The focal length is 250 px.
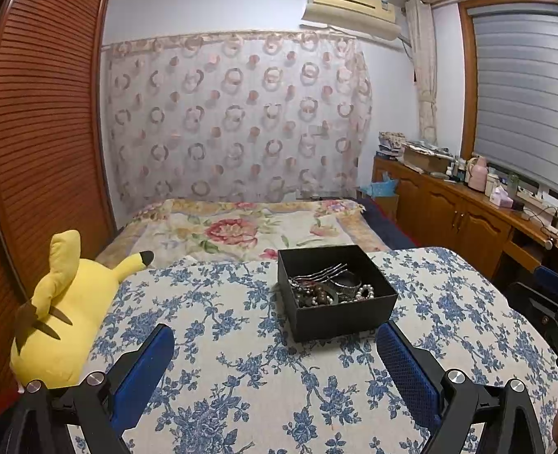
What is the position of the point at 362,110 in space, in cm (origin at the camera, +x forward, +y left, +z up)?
(204.5, -75.1, 107.7)

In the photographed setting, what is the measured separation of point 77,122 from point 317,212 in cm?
133.7

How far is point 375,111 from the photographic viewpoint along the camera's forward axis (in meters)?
2.092

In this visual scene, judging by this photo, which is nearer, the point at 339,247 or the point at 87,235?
the point at 339,247

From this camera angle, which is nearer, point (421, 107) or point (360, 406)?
point (360, 406)

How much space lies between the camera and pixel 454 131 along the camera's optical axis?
5.359 ft

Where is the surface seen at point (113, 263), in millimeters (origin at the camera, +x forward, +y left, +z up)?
(813, 635, -123)

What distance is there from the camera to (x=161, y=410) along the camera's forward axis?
18.2cm

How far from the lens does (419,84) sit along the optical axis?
5.820 ft

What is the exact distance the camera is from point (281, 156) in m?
2.138

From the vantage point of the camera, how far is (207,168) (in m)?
2.058

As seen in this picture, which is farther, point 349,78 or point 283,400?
point 349,78

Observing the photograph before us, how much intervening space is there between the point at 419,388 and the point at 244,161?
2153 mm

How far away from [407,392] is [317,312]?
0.192m

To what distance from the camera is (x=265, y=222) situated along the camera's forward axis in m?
1.308

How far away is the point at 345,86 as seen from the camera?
6.368 feet

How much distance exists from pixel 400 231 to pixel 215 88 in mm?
1730

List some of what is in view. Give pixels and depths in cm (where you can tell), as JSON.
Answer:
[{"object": "silver hair fork", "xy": [323, 273], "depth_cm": 38.2}, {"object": "pearl bracelet", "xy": [364, 292]}]
